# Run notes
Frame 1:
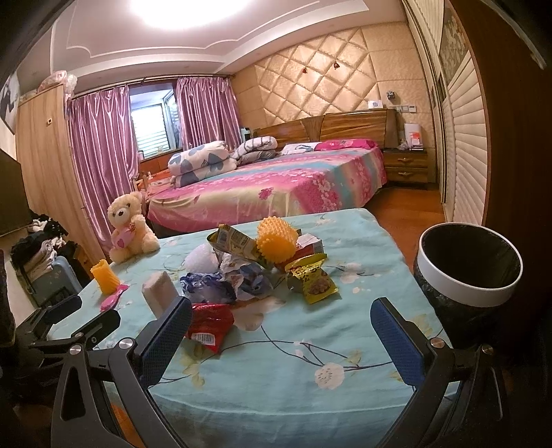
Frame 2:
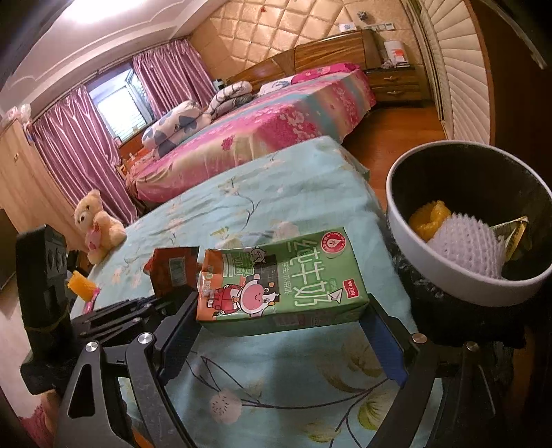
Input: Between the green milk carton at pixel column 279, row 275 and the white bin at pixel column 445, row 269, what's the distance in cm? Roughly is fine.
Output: 10
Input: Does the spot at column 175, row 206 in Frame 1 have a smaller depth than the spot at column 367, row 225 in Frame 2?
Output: no
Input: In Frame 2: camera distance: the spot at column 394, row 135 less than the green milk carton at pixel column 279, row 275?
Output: no
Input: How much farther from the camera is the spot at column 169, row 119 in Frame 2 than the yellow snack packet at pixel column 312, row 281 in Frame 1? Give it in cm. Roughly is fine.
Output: 103
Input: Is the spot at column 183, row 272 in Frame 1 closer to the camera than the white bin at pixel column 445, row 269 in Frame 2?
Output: no
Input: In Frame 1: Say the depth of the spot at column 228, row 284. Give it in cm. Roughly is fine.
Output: 25
